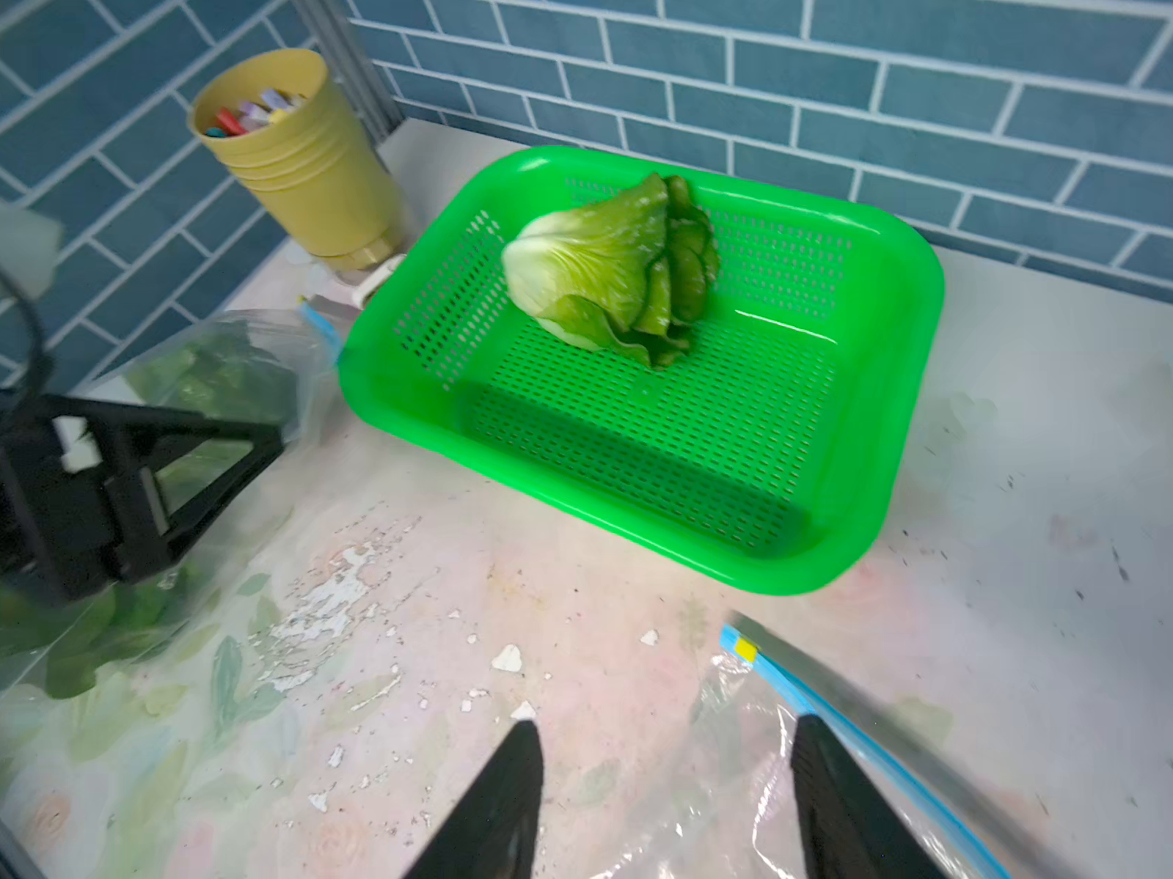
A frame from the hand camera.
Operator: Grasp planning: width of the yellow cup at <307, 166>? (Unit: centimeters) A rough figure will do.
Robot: 10 cm
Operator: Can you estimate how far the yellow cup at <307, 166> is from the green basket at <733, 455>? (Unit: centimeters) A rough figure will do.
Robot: 42 cm
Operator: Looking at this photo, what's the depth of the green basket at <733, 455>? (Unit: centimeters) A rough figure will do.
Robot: 39 cm
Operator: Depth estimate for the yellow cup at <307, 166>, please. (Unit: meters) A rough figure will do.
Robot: 0.41 m
